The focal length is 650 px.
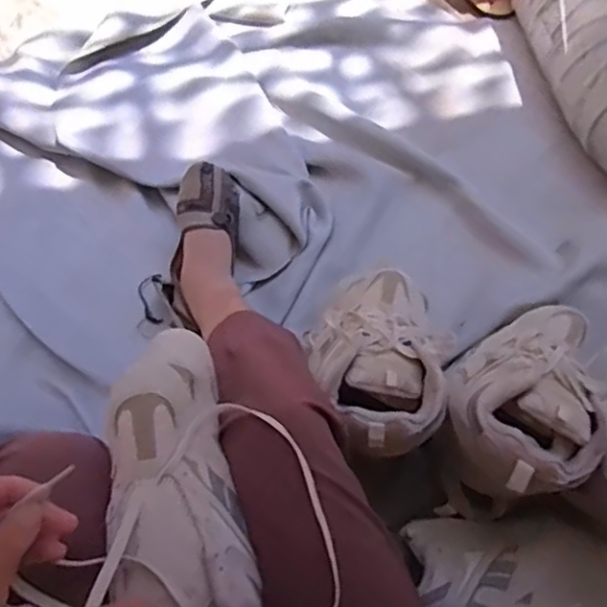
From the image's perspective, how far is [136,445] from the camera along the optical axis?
1.535 ft

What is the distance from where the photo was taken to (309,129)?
1.02 m

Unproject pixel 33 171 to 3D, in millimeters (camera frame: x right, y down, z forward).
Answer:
(-422, -206, 1015)

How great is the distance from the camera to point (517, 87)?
1.07 meters

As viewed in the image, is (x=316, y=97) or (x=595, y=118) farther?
(x=316, y=97)

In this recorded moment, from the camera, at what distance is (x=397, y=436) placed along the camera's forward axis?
0.60 meters

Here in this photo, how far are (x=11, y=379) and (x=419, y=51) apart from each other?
2.740 feet

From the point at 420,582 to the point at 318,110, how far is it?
0.70m

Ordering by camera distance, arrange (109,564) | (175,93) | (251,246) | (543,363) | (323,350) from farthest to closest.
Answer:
(175,93), (251,246), (323,350), (543,363), (109,564)

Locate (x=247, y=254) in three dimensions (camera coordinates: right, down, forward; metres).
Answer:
(-0.080, -0.070, 0.930)

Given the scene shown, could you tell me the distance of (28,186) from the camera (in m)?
1.01

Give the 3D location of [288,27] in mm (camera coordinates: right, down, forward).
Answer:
(-26, -471, 1117)

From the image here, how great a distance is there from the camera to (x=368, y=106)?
41.63 inches

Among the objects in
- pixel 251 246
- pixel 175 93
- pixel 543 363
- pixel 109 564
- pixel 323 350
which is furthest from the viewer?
pixel 175 93

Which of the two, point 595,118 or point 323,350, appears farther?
point 595,118

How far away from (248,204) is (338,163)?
0.17m

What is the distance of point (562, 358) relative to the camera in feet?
2.01

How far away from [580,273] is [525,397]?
1.211ft

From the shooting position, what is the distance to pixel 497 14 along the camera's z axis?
3.664 feet

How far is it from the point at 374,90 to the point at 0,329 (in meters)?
0.70

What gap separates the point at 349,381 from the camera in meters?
0.63

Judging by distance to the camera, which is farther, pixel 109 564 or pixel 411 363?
pixel 411 363

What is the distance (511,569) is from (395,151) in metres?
0.63
